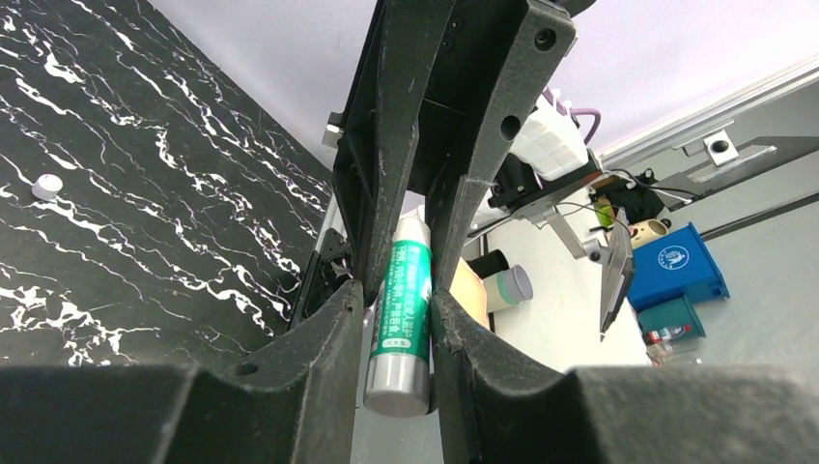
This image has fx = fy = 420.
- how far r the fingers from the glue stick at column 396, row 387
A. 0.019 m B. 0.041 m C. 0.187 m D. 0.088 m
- B
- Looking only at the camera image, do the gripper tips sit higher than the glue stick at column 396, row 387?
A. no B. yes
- B
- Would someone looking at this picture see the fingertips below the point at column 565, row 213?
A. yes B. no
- A
